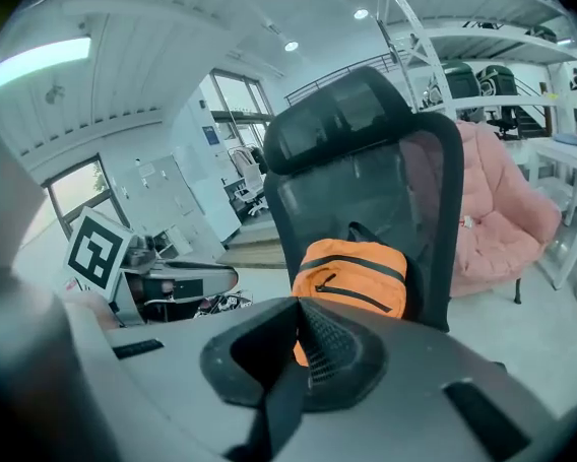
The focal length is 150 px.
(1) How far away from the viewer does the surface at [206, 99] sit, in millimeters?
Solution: 2929 millimeters, roughly.
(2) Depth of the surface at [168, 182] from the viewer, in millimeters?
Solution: 1861 millimeters, roughly.
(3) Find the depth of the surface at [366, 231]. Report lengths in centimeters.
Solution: Roughly 35 centimeters.
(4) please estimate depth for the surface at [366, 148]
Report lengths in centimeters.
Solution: 30 centimeters or so.
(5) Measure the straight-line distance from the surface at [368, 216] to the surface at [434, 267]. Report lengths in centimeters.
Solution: Close to 20 centimeters.
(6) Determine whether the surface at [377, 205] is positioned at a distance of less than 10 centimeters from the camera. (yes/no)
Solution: no
